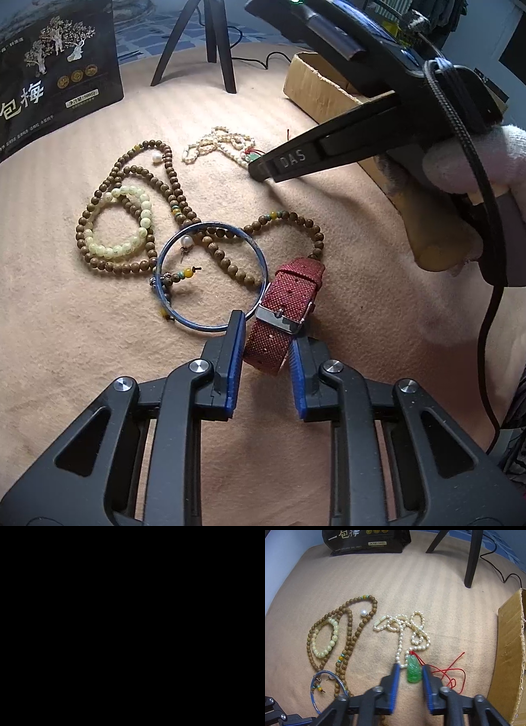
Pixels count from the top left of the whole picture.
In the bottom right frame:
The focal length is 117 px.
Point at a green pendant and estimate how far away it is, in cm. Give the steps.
Position in the image: (413, 671)
Opposite edges: (414, 655), (414, 683)
Span in pixels = 683 - 655 = 28 px
Real span ≈ 3.0 cm
Distance = focal length × real span / span in pixels = 117 × 3.0 / 28 = 12.5 cm
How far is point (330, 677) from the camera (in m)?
0.116
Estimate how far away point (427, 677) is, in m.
0.097
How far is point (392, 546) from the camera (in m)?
0.191
